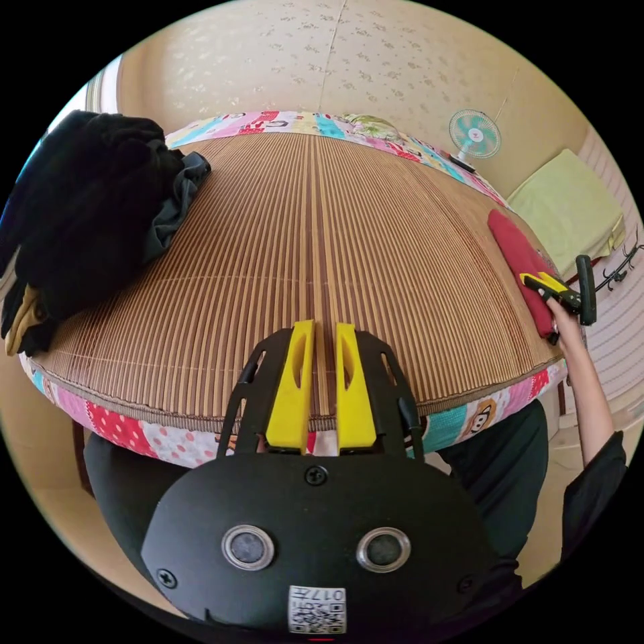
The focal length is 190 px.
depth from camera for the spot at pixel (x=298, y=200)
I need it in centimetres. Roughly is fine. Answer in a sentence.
The estimated depth of the spot at pixel (x=298, y=200) from the camera is 27 centimetres.
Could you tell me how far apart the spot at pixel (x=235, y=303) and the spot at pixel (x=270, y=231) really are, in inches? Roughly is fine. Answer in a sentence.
Going straight from the spot at pixel (x=235, y=303) to the spot at pixel (x=270, y=231) covers 5 inches.
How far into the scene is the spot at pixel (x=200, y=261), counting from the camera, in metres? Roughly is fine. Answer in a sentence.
From where the picture was taken, the spot at pixel (x=200, y=261) is about 0.20 metres away.
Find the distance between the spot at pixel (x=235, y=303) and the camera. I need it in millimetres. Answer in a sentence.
The camera sees the spot at pixel (x=235, y=303) at a depth of 181 millimetres.
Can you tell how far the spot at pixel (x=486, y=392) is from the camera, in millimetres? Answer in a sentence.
Measured from the camera, the spot at pixel (x=486, y=392) is 189 millimetres away.
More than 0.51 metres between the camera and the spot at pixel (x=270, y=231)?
no
